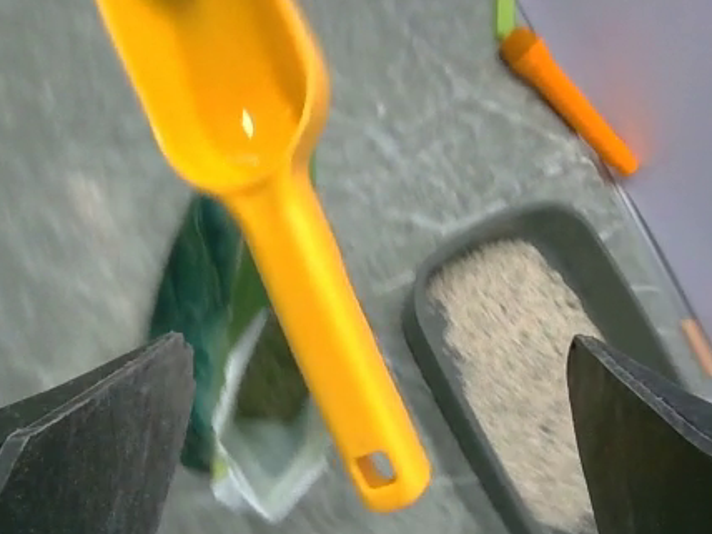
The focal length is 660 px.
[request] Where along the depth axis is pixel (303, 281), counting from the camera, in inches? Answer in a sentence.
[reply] The distance between the lens and pixel (303, 281) is 7.8 in.
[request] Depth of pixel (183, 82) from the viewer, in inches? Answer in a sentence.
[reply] The depth of pixel (183, 82) is 8.7 in.
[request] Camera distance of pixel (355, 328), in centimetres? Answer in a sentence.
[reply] The depth of pixel (355, 328) is 19.9 cm.
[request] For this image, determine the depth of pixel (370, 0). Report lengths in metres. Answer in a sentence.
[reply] Measured from the camera, pixel (370, 0) is 0.751 m away.
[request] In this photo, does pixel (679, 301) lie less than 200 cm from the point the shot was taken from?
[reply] Yes
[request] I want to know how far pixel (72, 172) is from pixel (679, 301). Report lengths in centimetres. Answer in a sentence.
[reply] A straight line from pixel (72, 172) to pixel (679, 301) would be 70.0 cm long.
